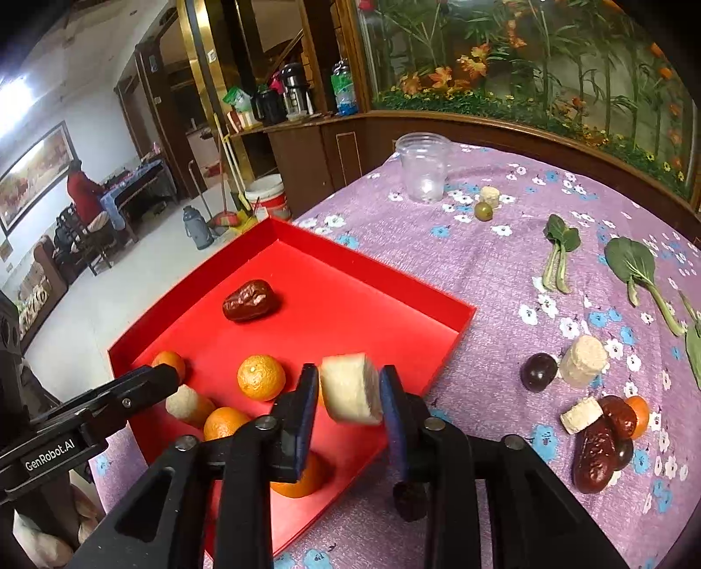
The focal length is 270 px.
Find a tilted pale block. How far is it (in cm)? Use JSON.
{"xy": [350, 389], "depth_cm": 10.9}
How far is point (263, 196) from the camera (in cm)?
167.8
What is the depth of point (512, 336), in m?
0.189
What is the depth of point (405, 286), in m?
0.209
